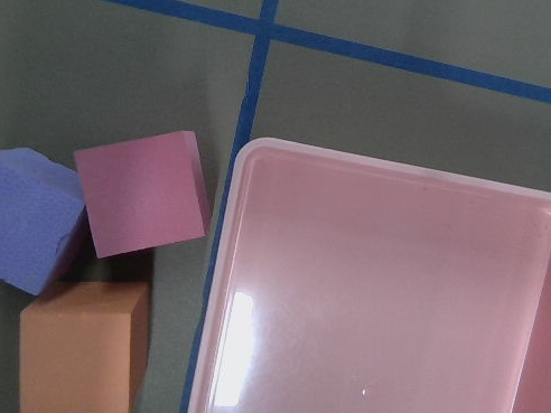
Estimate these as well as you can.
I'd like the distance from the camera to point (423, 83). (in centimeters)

34

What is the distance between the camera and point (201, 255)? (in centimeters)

35

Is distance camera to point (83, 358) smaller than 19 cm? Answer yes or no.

no

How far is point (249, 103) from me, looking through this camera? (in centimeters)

34

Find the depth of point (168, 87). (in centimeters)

33

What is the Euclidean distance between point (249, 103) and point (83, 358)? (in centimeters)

18

